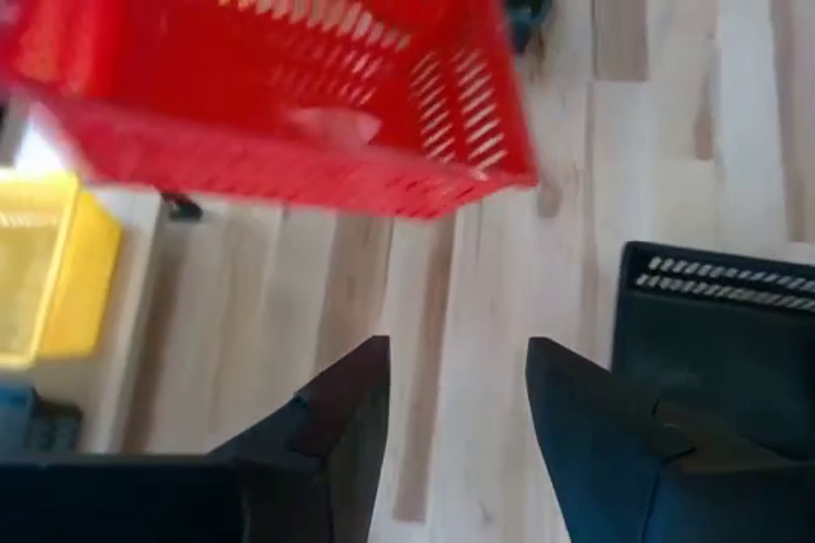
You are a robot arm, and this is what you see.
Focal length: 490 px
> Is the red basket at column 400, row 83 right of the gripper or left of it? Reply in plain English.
Relative to my fingers, the red basket at column 400, row 83 is on my left.
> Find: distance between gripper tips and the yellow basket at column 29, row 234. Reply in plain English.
From the end effector fingertips to the yellow basket at column 29, row 234 it is 14.8 inches.
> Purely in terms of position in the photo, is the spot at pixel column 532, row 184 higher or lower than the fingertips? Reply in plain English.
In the photo, the spot at pixel column 532, row 184 appears higher than the fingertips.
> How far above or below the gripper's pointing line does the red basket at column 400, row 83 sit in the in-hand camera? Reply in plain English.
According to the wrist camera, the red basket at column 400, row 83 sits relative to the claw's center line at 2.5 inches up.
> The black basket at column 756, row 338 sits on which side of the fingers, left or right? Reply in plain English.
To center on the black basket at column 756, row 338, the arm must translate right.
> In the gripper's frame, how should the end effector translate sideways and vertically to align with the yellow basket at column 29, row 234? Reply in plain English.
The sideways and vertical offset from the gripper's axis to the yellow basket at column 29, row 234 is 11.5 inches left and 1.3 inches down.
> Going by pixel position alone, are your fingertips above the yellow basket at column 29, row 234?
No.
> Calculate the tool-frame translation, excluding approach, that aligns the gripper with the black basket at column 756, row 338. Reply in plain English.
In the gripper's frame, pointing the fingers straight at the black basket at column 756, row 338 calls for a shift of 7.7 inches right and 3.3 inches down.
